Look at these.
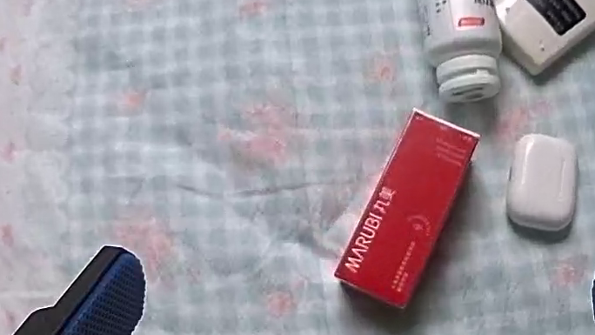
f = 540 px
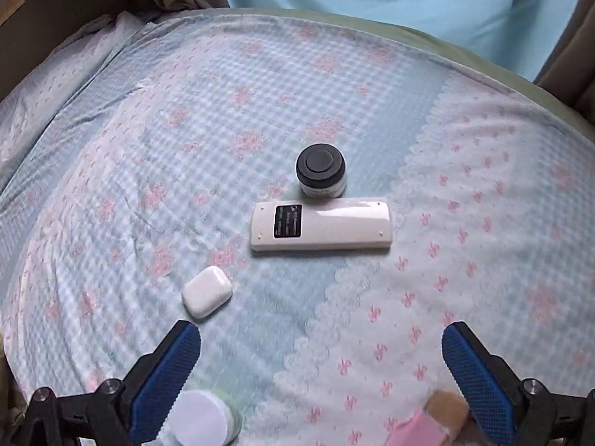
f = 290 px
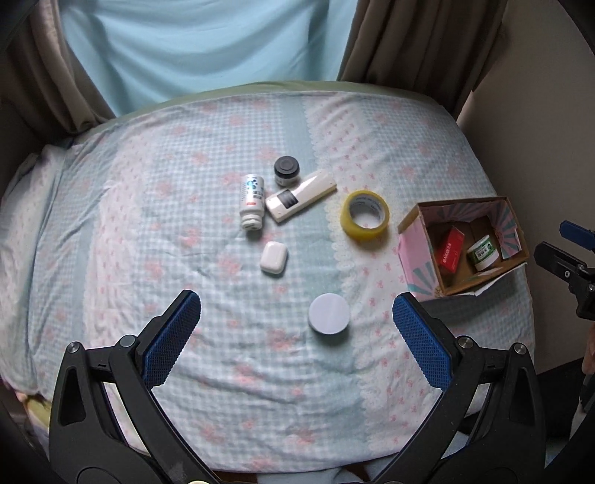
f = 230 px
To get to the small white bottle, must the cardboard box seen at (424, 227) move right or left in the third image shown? Left
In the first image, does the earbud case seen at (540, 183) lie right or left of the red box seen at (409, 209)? Right
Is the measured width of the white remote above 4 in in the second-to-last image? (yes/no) No
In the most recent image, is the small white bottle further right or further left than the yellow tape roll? Left
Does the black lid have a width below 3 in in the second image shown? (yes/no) Yes
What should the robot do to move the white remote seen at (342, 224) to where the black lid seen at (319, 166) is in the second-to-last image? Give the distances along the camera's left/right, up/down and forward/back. Left 1.0 in, up 2.4 in and back 0.2 in
